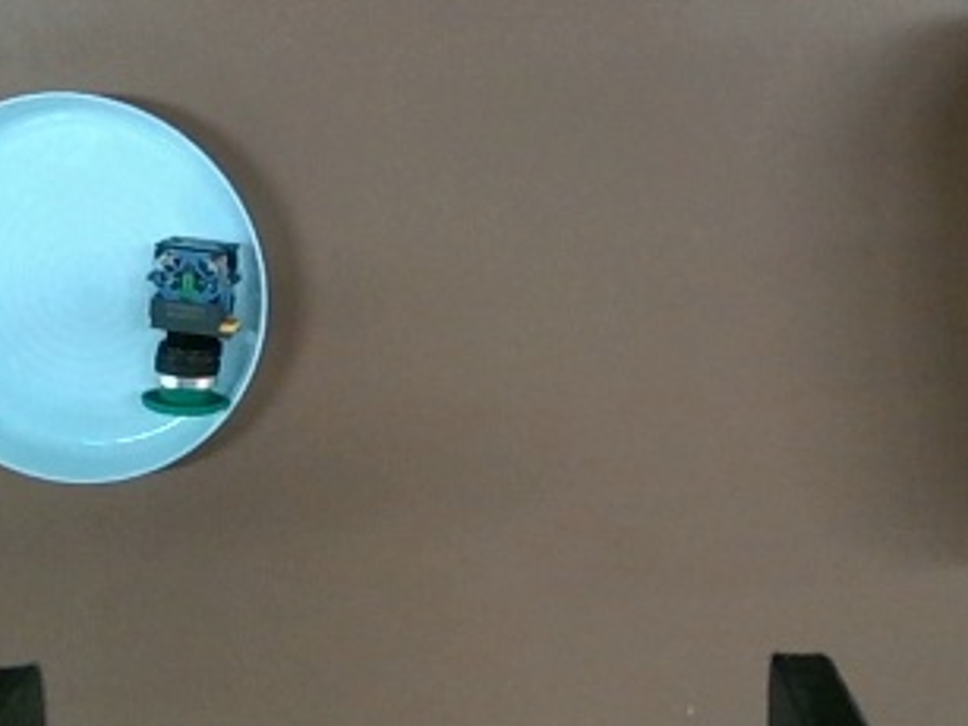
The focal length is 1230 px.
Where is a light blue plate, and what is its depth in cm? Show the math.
Position in the image: (29, 219)
Opposite edges: (72, 96), (72, 481)
Size in the image = 481 − 96 = 385 px
Actual size ≈ 18.3 cm
Distance = focal length × actual size / size in the image = 1230 × 18.3 / 385 = 58.5 cm
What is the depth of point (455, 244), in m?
0.569
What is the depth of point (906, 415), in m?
0.566
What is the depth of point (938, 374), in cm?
56.2
